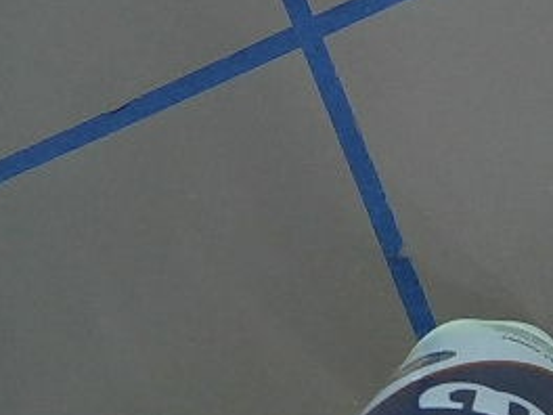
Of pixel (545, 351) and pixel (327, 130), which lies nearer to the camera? Pixel (545, 351).
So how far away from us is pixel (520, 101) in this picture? About 39.5 cm.
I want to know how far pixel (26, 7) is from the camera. About 45.1 cm.
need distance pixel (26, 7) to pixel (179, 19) About 7.7 cm.
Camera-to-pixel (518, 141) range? About 39.6 cm.
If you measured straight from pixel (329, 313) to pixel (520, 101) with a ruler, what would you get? About 12.0 cm.
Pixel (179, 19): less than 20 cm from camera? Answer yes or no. No.
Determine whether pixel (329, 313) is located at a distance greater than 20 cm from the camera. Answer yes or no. Yes.
